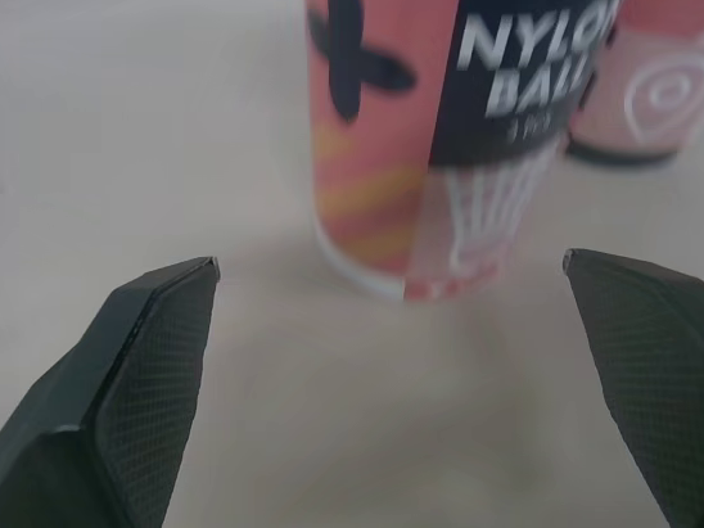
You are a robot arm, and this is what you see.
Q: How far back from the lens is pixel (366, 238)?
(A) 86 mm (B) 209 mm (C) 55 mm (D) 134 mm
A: D
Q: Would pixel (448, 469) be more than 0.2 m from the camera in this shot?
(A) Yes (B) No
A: B
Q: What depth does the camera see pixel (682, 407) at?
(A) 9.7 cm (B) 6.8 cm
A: B
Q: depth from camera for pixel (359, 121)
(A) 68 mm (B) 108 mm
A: B
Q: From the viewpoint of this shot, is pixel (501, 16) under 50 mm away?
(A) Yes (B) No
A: B
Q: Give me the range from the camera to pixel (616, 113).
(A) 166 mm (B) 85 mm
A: A
